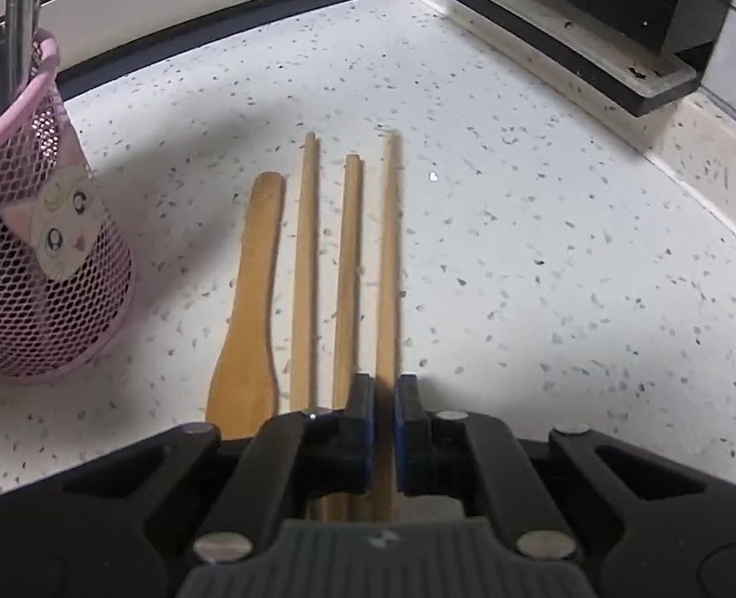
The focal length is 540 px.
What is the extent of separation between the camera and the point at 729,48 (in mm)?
188

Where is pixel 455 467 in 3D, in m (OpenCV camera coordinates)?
(0.015, 0.029, 0.092)

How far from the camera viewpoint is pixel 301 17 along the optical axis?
0.321 m

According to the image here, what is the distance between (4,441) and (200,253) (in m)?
0.109

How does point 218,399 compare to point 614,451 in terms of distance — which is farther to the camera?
point 218,399

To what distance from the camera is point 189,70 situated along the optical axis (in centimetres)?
28.9

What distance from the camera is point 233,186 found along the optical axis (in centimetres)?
23.5

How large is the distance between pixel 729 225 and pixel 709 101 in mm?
59

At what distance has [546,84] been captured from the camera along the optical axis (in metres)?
0.281

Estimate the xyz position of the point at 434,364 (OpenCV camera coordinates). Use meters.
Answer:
(0.023, 0.023, 0.189)

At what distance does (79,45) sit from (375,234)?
0.209 meters

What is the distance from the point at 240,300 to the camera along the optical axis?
0.201 meters

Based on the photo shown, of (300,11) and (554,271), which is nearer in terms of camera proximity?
(554,271)

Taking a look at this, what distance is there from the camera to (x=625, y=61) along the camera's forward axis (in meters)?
0.214

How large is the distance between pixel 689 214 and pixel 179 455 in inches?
9.40

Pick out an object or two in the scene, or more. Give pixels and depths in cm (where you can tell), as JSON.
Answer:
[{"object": "wooden spatula", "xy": [252, 292], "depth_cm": 20.3}, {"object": "pink mesh utensil holder", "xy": [28, 278]}]

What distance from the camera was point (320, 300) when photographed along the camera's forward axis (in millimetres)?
204
